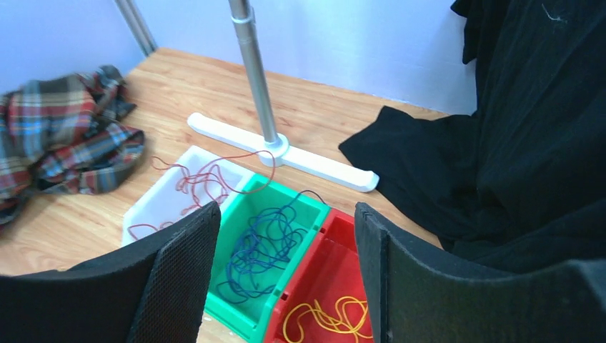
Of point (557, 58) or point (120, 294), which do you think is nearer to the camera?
point (120, 294)

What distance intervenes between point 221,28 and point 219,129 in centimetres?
25.7

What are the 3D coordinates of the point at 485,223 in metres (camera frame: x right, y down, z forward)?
(0.200, 0.058, 0.329)

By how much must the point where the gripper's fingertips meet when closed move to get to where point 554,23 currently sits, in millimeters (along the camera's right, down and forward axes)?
(178, -118, 57)

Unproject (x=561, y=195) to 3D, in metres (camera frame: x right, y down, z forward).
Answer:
(0.138, 0.014, 0.161)

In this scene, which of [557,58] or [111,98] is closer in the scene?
[557,58]

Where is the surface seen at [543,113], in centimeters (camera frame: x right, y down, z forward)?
(16.2, -3.8, 20.2)

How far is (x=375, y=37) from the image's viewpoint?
52.7 centimetres

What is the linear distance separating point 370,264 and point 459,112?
1.773 feet

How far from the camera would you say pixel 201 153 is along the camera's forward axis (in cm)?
46.8

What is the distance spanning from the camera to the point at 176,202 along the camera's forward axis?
474 mm

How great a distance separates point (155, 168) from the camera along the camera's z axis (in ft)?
1.84

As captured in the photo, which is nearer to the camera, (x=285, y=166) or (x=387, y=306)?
(x=387, y=306)

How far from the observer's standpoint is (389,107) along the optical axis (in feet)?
1.88

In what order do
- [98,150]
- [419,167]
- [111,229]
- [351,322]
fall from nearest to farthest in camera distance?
[351,322]
[419,167]
[111,229]
[98,150]

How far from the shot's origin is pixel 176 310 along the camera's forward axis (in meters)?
0.09

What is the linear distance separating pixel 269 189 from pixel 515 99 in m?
0.29

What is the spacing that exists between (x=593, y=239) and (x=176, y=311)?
0.531ft

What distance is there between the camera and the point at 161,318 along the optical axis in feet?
0.28

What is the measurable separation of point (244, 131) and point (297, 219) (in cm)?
21.3

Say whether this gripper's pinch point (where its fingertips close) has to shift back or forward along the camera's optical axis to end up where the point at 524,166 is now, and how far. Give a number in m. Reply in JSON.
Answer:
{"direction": "forward", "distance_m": 0.055}

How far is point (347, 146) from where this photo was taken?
1.769 ft

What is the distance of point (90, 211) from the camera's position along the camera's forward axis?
1.695 ft

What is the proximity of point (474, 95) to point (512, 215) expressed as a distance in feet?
1.19

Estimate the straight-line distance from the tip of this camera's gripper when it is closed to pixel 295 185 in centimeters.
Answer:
36.3

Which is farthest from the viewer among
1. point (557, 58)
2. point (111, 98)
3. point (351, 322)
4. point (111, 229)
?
point (111, 98)

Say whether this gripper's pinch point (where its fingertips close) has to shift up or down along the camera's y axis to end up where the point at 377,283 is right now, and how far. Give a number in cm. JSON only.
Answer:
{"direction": "down", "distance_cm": 1.9}
